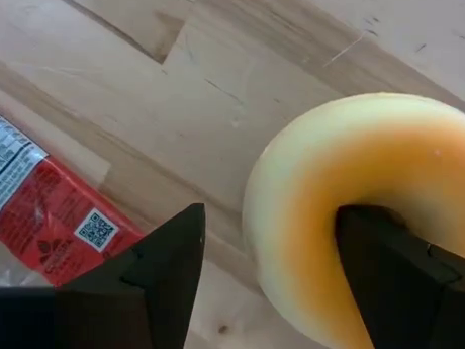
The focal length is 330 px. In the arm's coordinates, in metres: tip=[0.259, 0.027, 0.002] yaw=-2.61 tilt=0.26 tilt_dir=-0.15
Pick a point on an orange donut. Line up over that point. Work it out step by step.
Orange donut: pixel (386, 150)
Going straight down, the gripper lands at: (279, 220)
Error right in the image: about 0.030 m
Error up in the image: about 0.026 m
Image right, in the arm's axes = (cos(yaw), sin(yaw)) = (cos(-2.61), sin(-2.61)) = (-0.862, -0.507)
Image up, in the arm's axes = (-sin(yaw), cos(yaw)) = (0.507, -0.862)
Move = error right * image right + error up * image up = 0.030 * (-0.862, -0.507) + 0.026 * (0.507, -0.862) = (-0.013, -0.038) m
Target = tip + move = (0.259, 0.027) + (-0.013, -0.038) = (0.246, -0.011) m
Distance to move = sqrt((-0.013)^2 + (-0.038)^2) = 0.040 m
Lined up before the move (within 0.02 m)? 0.040 >= 0.02, so no
